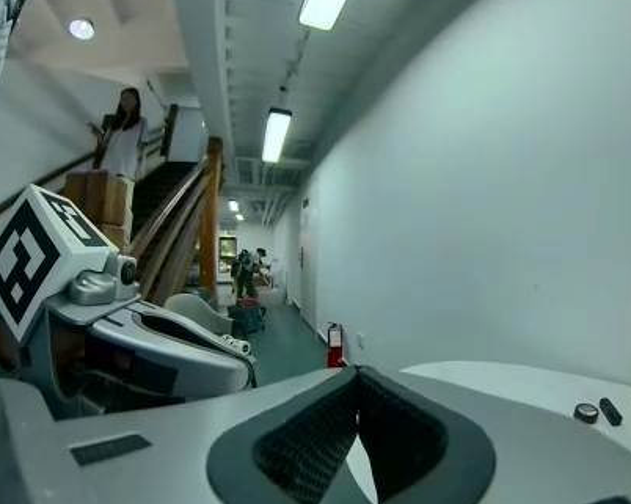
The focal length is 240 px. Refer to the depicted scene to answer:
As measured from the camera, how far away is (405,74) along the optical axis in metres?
1.18

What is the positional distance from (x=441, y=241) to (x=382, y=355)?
893 millimetres

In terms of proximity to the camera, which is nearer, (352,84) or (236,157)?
(352,84)

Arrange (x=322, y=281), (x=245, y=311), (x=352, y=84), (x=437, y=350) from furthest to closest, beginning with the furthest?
1. (x=245, y=311)
2. (x=322, y=281)
3. (x=352, y=84)
4. (x=437, y=350)

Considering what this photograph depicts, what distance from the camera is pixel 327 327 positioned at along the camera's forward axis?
8.676ft

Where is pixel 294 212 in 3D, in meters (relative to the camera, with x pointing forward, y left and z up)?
(4.581, 0.415, 0.752)

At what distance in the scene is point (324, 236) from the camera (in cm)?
277.0

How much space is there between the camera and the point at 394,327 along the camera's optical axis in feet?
4.24

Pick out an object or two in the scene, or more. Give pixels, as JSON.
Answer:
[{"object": "person", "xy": [121, 142]}]

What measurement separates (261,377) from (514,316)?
213.7 centimetres

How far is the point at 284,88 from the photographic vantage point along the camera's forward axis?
224.0 cm

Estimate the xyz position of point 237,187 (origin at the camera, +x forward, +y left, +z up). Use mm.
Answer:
(4581, 1534, 1242)

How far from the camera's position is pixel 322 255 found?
2828 millimetres

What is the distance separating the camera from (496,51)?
55.7cm

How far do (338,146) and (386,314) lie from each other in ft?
6.03

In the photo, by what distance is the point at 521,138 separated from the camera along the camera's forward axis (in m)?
0.53

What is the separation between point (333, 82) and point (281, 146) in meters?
1.09

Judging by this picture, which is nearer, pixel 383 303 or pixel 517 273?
pixel 517 273
